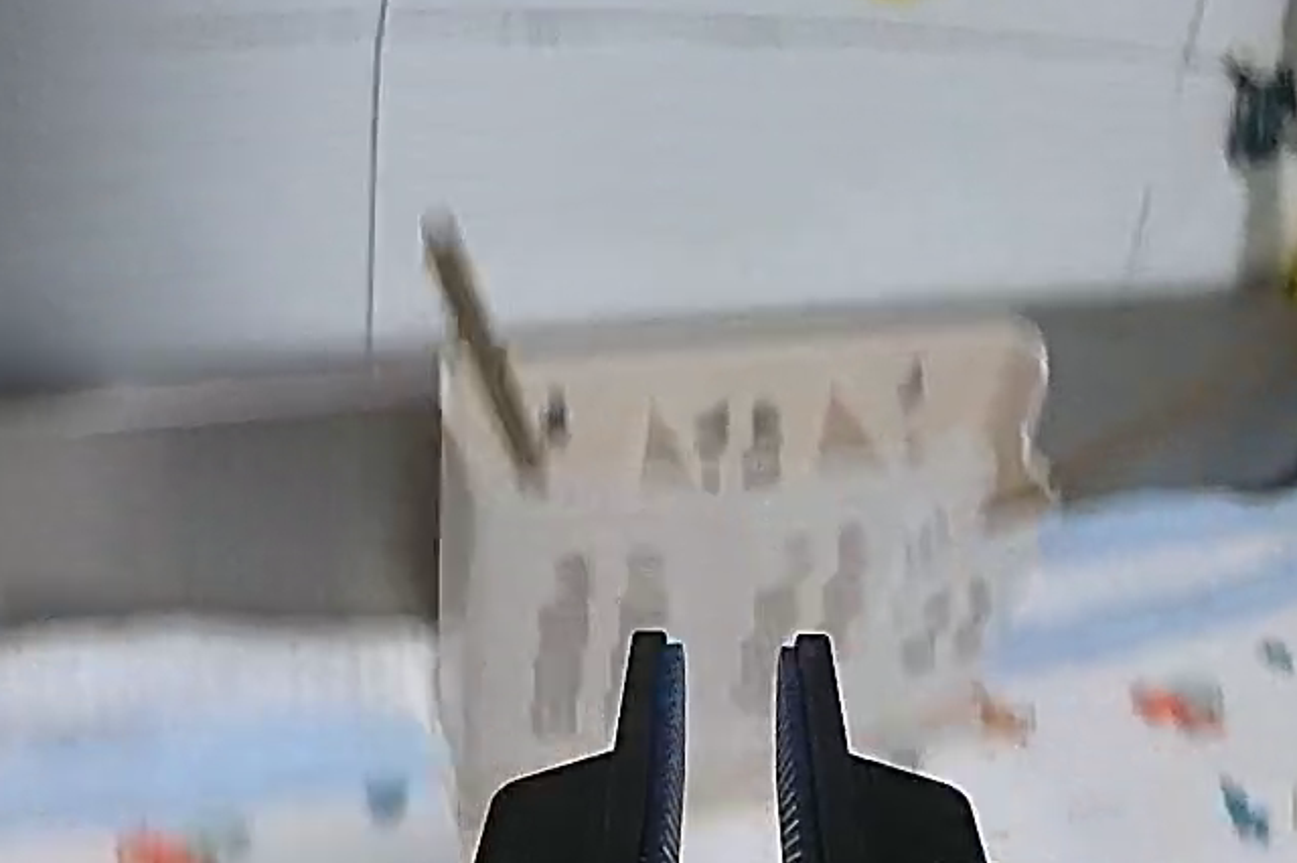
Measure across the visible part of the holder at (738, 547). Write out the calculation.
True size ≈ 14.8 cm
Opposite edges: (733, 342), (761, 793)
Apparent size = √((761 - 733)² + (793 - 342)²) = 452 px
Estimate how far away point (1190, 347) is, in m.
0.555
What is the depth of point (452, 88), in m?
0.377
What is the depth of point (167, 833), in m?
0.343
